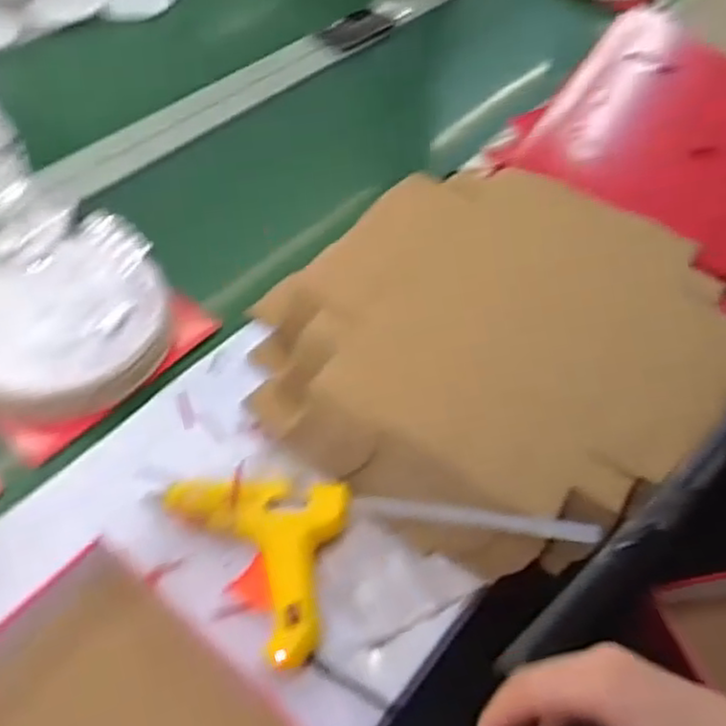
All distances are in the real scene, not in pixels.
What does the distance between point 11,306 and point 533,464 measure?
50.9 cm

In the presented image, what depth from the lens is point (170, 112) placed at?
38.65 inches

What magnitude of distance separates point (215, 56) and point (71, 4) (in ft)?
1.61

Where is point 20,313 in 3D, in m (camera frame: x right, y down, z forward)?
(-0.325, -0.047, 0.655)

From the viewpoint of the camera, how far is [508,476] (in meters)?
0.61

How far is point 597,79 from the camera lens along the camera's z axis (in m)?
0.79

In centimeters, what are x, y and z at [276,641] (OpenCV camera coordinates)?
(-6.3, 20.2, 50.0)

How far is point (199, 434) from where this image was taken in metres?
0.64

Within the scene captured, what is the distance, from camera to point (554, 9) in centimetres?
149.4

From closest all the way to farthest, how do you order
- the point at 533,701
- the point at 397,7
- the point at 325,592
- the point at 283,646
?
the point at 533,701 → the point at 283,646 → the point at 325,592 → the point at 397,7

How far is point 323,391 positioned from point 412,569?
0.17 metres

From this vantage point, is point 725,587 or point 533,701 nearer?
point 533,701

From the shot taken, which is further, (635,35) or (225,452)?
(635,35)

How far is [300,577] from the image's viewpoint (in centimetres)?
53.2

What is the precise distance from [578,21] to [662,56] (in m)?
0.74

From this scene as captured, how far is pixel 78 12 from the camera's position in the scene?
3.674ft

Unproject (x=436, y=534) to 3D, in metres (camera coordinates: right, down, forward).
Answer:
(0.061, 0.143, 0.574)

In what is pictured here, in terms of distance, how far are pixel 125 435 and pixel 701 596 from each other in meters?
0.64

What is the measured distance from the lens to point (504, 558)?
552 mm

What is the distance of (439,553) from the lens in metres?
0.57

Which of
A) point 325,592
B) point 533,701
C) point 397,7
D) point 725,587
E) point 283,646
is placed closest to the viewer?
point 533,701

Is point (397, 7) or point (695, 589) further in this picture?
point (397, 7)

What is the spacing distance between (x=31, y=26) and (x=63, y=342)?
721 millimetres
